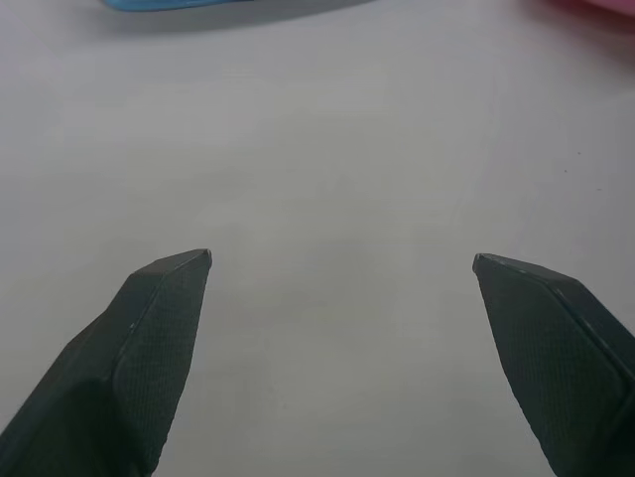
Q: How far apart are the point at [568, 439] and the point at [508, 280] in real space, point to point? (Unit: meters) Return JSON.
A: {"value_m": 0.031}
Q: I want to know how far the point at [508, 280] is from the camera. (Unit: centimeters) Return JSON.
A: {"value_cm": 8.3}
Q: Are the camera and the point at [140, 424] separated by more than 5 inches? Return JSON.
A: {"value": false}
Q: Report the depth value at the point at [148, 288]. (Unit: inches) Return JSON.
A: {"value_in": 2.7}
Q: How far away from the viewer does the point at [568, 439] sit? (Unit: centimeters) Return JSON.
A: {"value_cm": 6.4}
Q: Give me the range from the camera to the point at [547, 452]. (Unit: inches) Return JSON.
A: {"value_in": 2.7}
